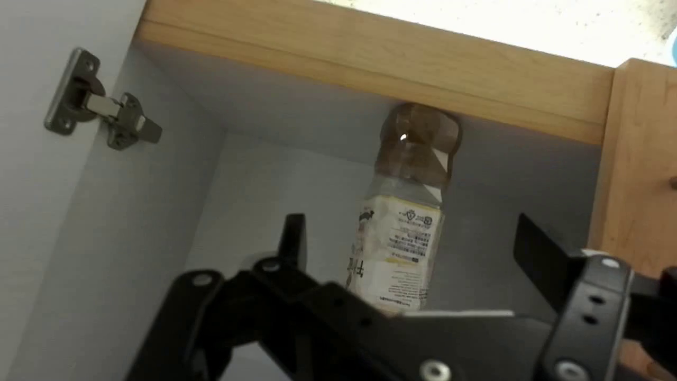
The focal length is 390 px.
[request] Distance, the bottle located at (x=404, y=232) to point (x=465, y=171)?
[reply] 216 millimetres.
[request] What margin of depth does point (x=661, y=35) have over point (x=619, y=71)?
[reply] 317 millimetres.
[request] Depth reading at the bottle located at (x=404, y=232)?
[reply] 298 millimetres.
